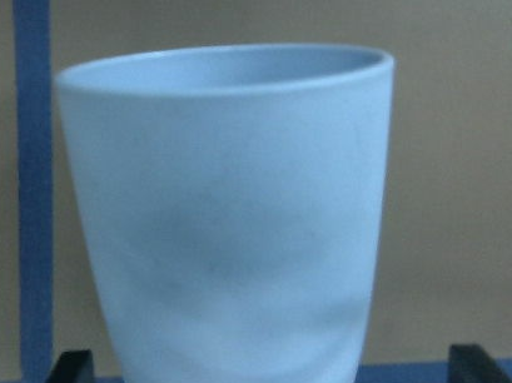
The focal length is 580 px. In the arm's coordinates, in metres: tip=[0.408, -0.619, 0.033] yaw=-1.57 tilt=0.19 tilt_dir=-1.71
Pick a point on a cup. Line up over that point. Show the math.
Cup: at (228, 163)
Spot straight below the gripper: (267, 361)
Offset right in the picture ≈ -0.015 m
Offset up in the picture ≈ 0.059 m
Picture right, in the arm's axes = (cos(yaw), sin(yaw)) = (cos(-1.57), sin(-1.57)) = (0.001, -1.000)
Picture up, in the arm's axes = (-sin(yaw), cos(yaw)) = (1.000, 0.001)
Move = offset right * picture right + offset up * picture up = -0.015 * (0.001, -1.000) + 0.059 * (1.000, 0.001) = (0.059, 0.015) m
Goal = tip + move = (0.408, -0.619) + (0.059, 0.015) = (0.467, -0.604) m
Length of the move = sqrt(0.059^2 + 0.015^2) = 0.061 m
Lined up before the move (within 0.02 m)? 0.061 >= 0.02, so no
